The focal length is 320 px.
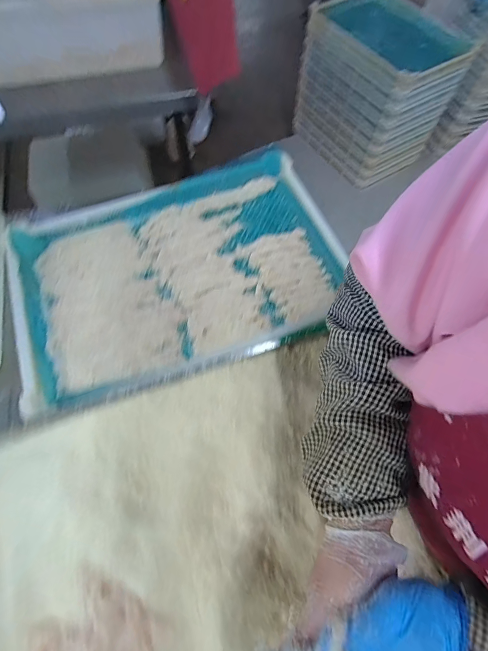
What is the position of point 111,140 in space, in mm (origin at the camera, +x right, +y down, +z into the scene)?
(-569, -788, 1395)

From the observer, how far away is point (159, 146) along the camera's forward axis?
1681 mm

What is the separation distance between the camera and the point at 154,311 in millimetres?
585

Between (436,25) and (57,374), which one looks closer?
(57,374)

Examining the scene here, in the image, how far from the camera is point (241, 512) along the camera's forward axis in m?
0.409

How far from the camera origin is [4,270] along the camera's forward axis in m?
0.622

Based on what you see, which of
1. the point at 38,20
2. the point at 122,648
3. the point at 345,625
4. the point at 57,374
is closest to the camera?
the point at 345,625

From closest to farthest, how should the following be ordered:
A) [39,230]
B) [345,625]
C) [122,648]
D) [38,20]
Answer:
[345,625] → [122,648] → [39,230] → [38,20]

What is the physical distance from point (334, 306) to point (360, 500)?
0.610 ft

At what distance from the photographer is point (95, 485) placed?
444 millimetres

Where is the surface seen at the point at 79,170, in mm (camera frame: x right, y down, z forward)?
(-720, -674, 1421)

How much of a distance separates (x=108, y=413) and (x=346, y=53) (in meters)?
1.660

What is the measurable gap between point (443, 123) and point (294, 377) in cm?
180.9

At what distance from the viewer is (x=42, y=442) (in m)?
0.471

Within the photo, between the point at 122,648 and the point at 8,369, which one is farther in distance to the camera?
the point at 8,369

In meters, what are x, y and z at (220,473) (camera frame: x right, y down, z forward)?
(-0.032, 0.201, 0.427)

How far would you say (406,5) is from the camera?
1418 mm

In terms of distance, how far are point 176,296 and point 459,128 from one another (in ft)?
5.935

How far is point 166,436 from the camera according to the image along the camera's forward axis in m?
0.448

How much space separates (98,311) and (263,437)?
14.79 inches

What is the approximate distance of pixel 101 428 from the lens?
467mm

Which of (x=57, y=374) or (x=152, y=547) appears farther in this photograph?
(x=57, y=374)

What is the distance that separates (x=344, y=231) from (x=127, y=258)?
165.4 centimetres
